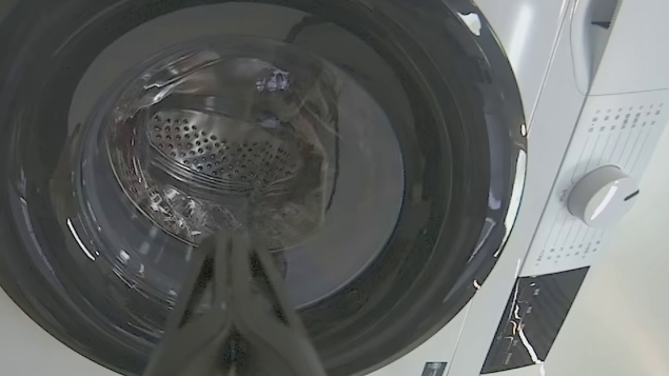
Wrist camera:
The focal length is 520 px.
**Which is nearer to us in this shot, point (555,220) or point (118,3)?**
Point (118,3).

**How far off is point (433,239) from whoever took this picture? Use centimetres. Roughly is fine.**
53 cm.

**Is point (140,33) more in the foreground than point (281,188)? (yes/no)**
Yes.

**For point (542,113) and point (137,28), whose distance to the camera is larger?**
Point (542,113).

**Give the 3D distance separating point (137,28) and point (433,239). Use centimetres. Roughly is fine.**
33 cm.

